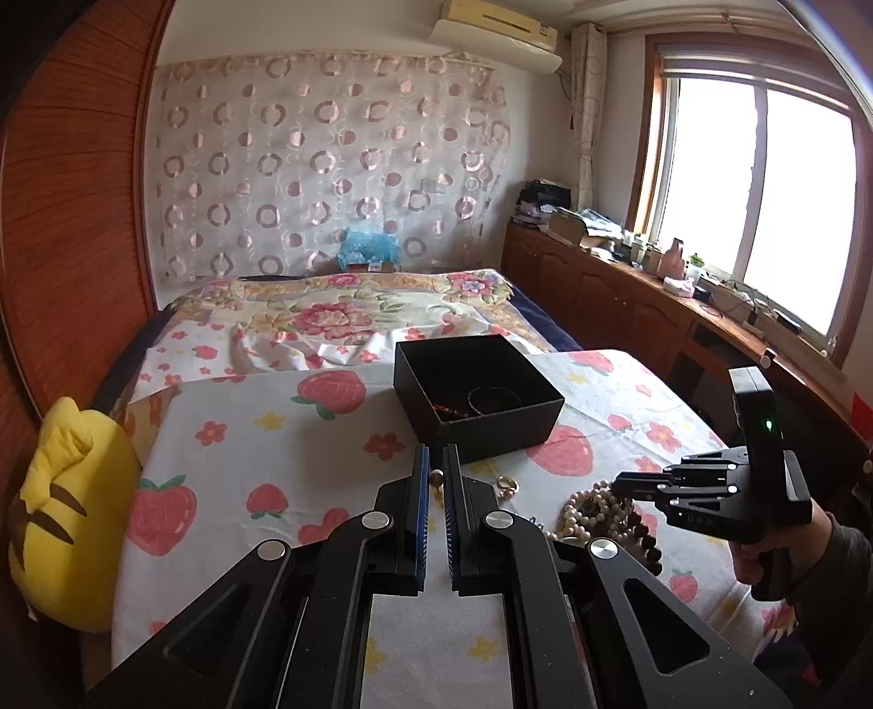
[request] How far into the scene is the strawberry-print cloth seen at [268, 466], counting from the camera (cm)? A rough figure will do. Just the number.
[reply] 26
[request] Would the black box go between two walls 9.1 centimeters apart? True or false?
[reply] False
